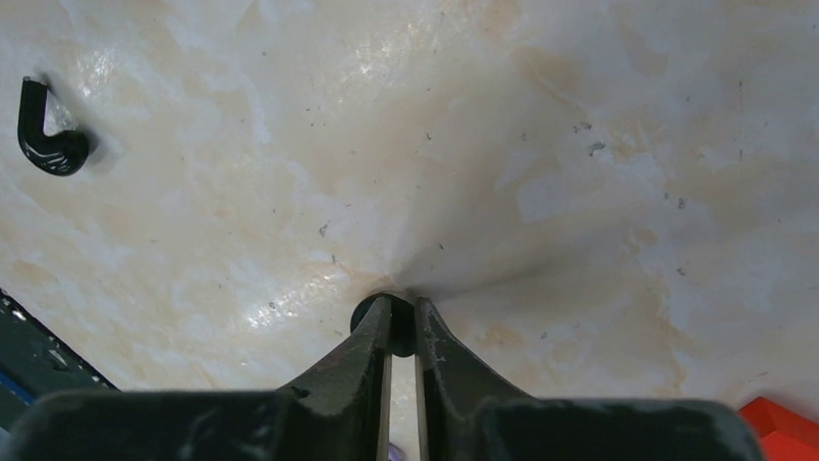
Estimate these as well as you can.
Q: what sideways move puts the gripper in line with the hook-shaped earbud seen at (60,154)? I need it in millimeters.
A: Just about 116mm to the left.
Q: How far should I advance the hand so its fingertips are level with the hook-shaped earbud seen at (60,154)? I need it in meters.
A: The hook-shaped earbud seen at (60,154): 0.038m.
